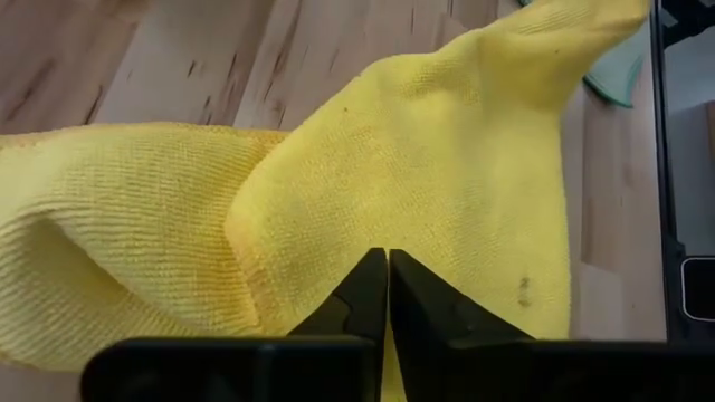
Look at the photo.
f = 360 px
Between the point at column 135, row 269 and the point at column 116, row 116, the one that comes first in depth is the point at column 135, row 269.
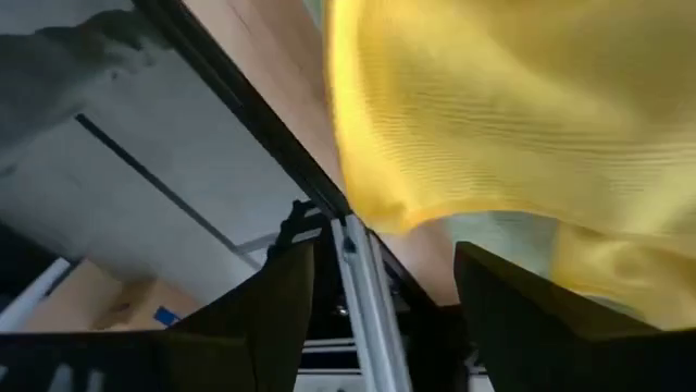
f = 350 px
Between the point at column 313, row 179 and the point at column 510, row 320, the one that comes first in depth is the point at column 510, row 320.
